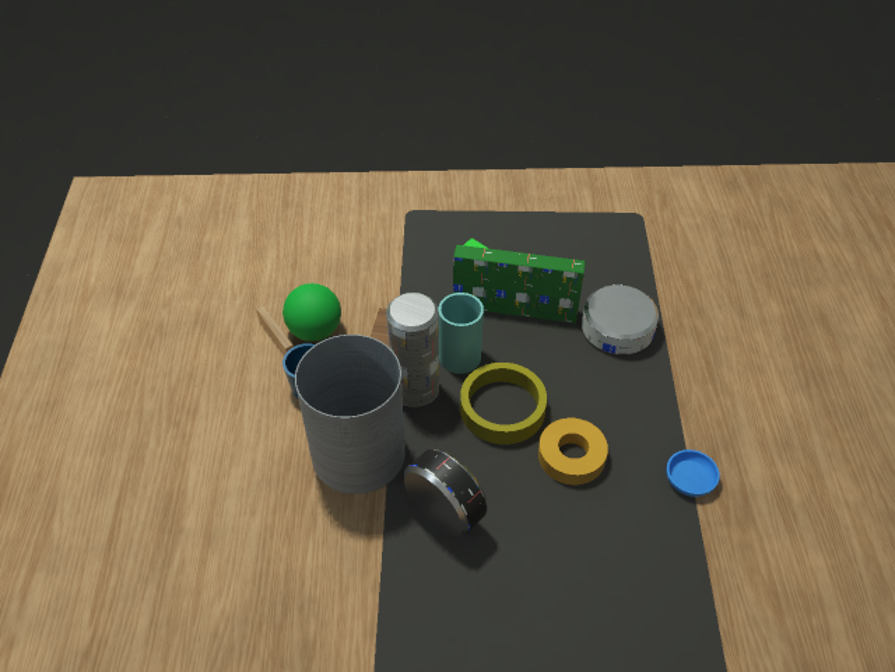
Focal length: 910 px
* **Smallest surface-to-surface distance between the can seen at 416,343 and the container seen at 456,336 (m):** 0.018m
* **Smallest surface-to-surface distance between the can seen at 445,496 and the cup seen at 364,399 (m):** 0.025m
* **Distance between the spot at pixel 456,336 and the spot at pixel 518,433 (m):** 0.123m
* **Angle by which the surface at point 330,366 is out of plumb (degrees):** 0°
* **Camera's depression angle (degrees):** 49°
